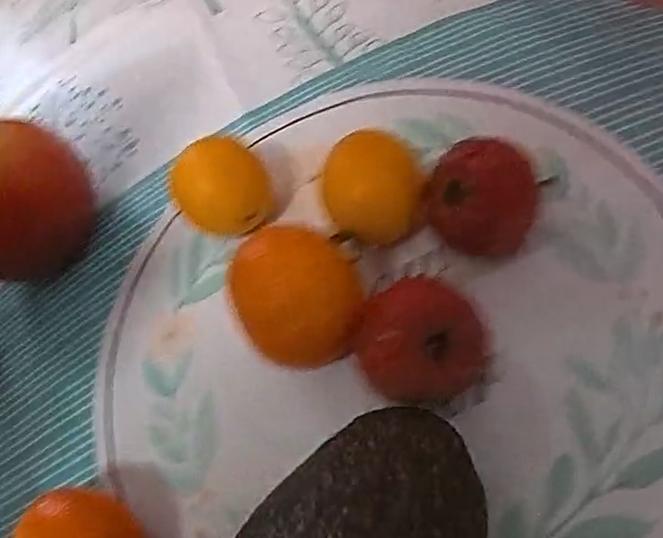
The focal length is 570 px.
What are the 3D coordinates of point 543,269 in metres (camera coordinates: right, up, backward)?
(0.060, 0.002, -0.154)

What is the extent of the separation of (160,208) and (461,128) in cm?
11.4

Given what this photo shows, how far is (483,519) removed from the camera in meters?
0.107

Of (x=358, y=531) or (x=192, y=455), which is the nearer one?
(x=358, y=531)

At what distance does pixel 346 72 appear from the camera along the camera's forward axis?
214 mm

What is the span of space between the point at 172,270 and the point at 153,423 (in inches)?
2.17

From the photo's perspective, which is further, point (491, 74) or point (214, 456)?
point (491, 74)

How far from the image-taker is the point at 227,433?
0.161m

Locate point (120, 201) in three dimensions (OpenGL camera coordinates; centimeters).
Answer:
(-8.6, 3.2, -22.3)

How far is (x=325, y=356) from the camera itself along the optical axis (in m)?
0.141

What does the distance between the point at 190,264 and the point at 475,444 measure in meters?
0.114

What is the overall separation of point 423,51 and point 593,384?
5.49 inches

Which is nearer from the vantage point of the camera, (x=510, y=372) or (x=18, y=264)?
(x=510, y=372)

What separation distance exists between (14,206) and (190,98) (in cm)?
9.2

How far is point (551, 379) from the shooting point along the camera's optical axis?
139 mm

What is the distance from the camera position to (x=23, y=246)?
0.612 ft

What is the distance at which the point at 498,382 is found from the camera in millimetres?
143

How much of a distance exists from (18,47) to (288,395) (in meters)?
0.360

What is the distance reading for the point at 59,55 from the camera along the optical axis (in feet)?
1.028

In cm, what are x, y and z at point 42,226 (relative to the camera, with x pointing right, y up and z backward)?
(-10.4, 2.1, -18.7)

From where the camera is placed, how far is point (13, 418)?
19.5cm

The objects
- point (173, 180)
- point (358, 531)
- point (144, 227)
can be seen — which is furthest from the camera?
point (144, 227)

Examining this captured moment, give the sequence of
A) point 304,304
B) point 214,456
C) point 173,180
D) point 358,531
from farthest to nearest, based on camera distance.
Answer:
point 173,180 → point 214,456 → point 304,304 → point 358,531
